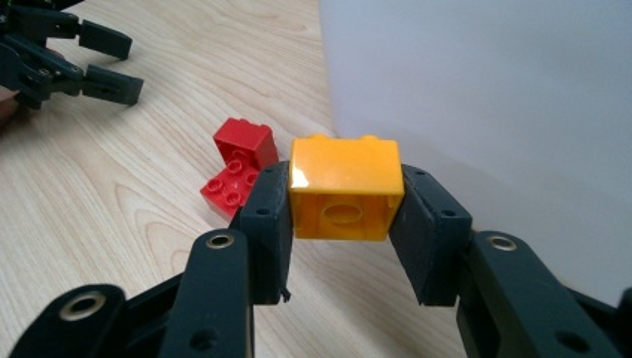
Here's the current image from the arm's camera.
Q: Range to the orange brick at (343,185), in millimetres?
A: I'd estimate 86 mm.
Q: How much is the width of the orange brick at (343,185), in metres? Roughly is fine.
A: 0.03 m wide.
